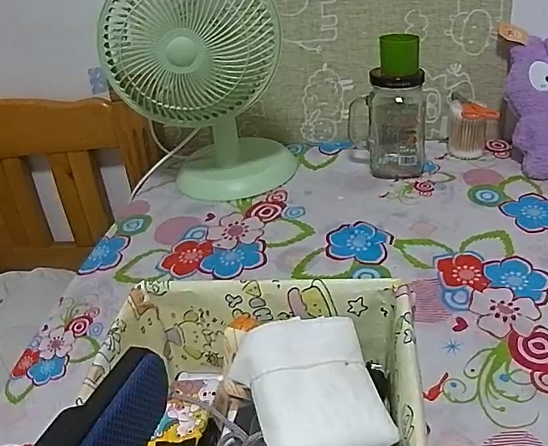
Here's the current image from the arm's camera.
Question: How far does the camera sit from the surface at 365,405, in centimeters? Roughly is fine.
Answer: ~27 centimeters.

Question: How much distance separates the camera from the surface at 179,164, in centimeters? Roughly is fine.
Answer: ~78 centimeters.

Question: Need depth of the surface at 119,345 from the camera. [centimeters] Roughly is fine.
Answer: ~32 centimeters.

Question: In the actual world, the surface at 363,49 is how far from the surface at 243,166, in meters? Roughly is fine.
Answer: ~0.25 meters.

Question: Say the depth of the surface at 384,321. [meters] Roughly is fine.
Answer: ~0.34 meters.

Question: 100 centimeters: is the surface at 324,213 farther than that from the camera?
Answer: Nope.

